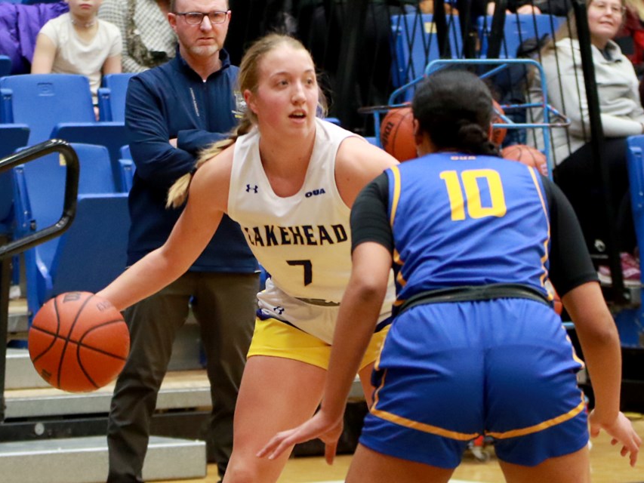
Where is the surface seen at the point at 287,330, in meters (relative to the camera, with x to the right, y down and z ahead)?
(-0.10, 0.27, 6.53)

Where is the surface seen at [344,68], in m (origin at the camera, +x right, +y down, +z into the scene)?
(0.13, -1.02, 12.75)

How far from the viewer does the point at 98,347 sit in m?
6.40

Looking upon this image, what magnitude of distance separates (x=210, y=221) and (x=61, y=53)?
6665 mm

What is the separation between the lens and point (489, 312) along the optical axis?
4517 millimetres

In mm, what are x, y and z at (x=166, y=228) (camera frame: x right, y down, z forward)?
(-596, -51, 8317)

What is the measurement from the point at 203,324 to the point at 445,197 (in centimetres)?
389

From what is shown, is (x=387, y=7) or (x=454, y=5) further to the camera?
(x=454, y=5)

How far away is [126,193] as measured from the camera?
10.9 m

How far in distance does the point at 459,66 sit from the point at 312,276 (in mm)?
5782

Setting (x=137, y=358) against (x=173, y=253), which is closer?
(x=173, y=253)

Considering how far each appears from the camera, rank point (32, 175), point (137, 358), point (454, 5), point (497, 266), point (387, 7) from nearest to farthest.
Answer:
point (497, 266)
point (137, 358)
point (32, 175)
point (387, 7)
point (454, 5)

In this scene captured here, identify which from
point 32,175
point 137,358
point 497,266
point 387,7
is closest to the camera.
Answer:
point 497,266

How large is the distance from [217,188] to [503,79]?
23.1 ft

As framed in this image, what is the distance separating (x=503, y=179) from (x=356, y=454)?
0.68m

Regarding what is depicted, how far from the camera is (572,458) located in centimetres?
461

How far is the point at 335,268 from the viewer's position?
6511 millimetres

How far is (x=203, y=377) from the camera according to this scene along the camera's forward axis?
10973 mm

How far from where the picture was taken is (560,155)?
13.1m

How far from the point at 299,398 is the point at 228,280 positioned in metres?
2.04

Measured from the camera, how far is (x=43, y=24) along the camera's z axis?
13.6 metres

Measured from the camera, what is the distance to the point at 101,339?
640 centimetres

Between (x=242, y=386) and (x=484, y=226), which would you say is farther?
(x=242, y=386)
